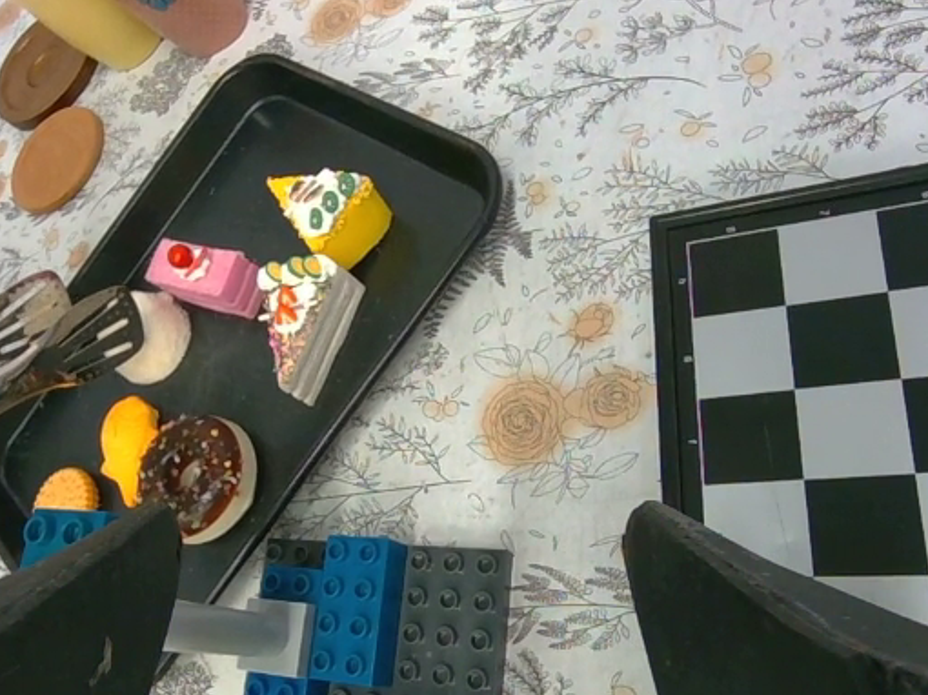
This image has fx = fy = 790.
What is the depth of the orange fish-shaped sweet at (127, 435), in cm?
45.5
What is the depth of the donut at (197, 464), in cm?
43.7
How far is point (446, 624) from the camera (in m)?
0.34
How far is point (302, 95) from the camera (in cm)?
48.5
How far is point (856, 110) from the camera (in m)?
0.34
